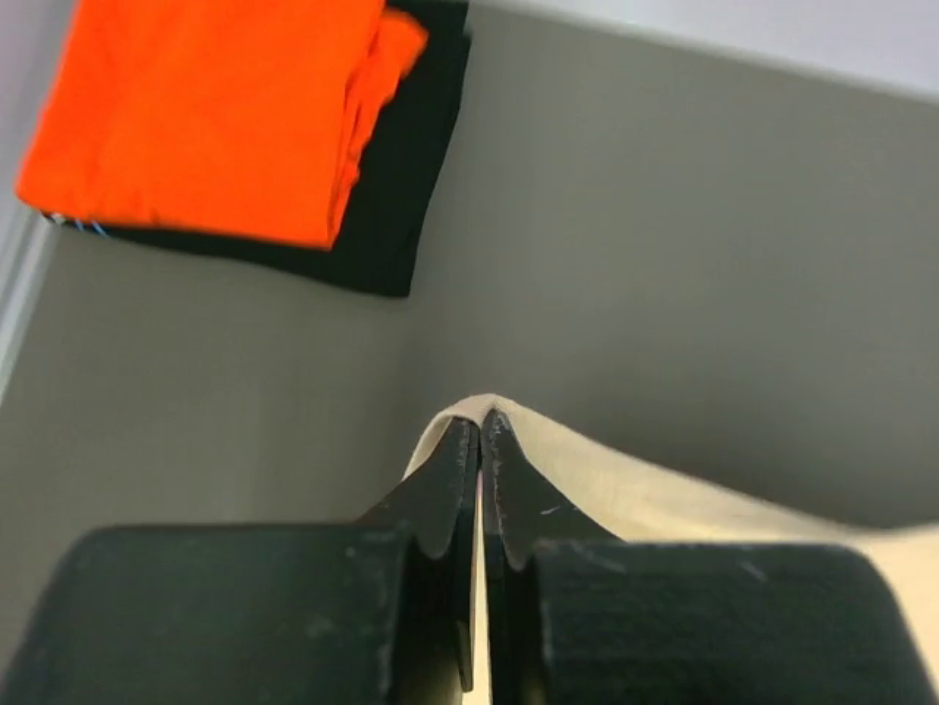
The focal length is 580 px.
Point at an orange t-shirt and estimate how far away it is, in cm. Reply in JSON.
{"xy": [210, 116], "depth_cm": 37.2}
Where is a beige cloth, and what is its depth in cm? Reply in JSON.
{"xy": [640, 500], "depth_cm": 37.9}
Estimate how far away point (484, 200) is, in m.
0.429
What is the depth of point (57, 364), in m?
0.386
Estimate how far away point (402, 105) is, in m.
0.412
